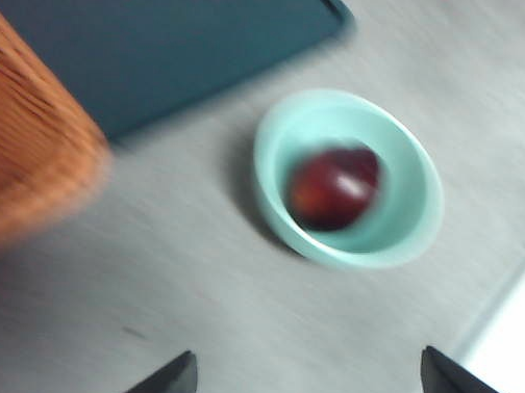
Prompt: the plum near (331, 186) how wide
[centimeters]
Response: 6.0 cm

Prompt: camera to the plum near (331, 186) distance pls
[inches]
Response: 11.8 in

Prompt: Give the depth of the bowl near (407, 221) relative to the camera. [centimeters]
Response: 32.2 cm

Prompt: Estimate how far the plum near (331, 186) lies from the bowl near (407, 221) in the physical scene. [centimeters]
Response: 6.1 cm

